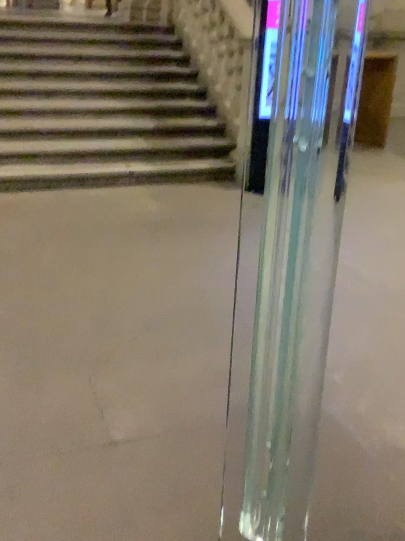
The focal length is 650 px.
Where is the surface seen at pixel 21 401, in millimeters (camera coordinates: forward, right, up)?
(2676, -736, -530)

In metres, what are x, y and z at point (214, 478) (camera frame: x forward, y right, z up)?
(2.31, 0.04, -0.72)

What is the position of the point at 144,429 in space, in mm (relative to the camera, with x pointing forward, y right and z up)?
(2549, -224, -608)

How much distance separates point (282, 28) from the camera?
1.12 m

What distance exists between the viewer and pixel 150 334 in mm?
3295

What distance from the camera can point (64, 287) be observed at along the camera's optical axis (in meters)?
3.76

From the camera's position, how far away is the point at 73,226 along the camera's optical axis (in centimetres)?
477

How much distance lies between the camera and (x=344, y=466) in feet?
7.92

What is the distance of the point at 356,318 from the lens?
3655 mm

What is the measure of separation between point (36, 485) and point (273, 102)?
163 cm

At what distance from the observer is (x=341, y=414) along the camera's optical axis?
108 inches

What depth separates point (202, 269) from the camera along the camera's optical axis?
411cm

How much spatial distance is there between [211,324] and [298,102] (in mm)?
2371

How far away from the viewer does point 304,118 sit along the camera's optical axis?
1.14 meters

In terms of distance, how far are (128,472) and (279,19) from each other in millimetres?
1691
